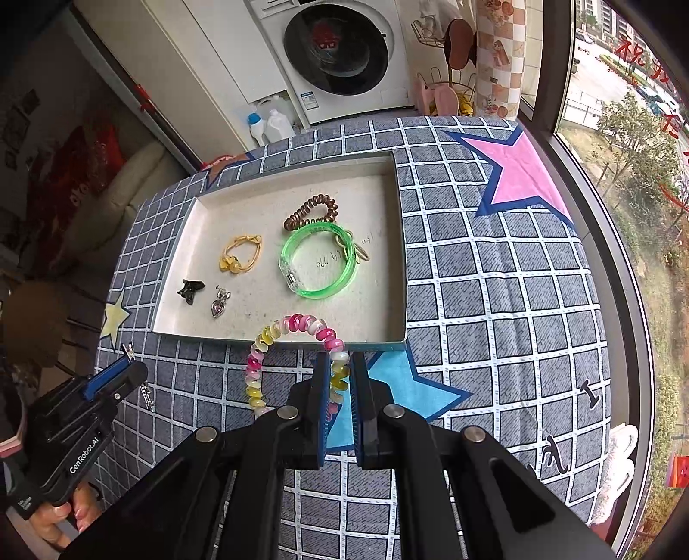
- What's the camera depth reading for the spot at pixel (336, 428)?
- Approximately 20.7 centimeters.
- Looking at this photo, is the spot at pixel (464, 197) or the spot at pixel (543, 246) farther from where the picture was taken?
- The spot at pixel (464, 197).
- Determine whether the spot at pixel (550, 262) or the spot at pixel (443, 182) is closer to the camera.
- The spot at pixel (550, 262).
- Is the spot at pixel (553, 194) further back in the scene than the spot at pixel (534, 129)?
- No.
- How far is the spot at pixel (553, 194) to the spot at pixel (443, 182)?
- Approximately 14.7 centimeters.
